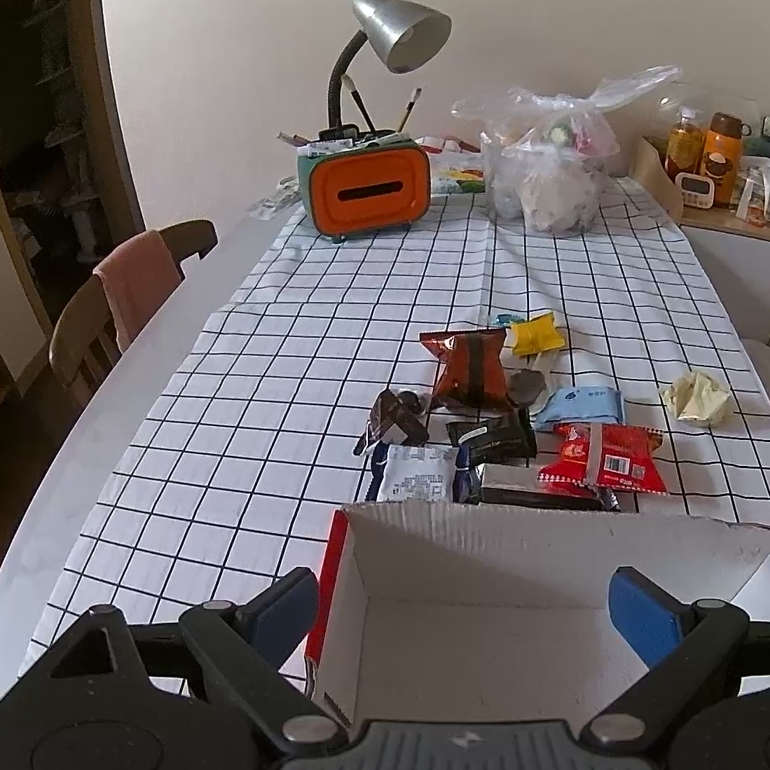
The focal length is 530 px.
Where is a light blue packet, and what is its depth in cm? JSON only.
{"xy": [573, 404], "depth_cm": 49.9}
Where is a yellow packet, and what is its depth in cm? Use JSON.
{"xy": [538, 335], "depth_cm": 56.5}
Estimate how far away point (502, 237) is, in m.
0.781
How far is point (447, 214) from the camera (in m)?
0.840
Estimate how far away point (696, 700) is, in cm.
6.6
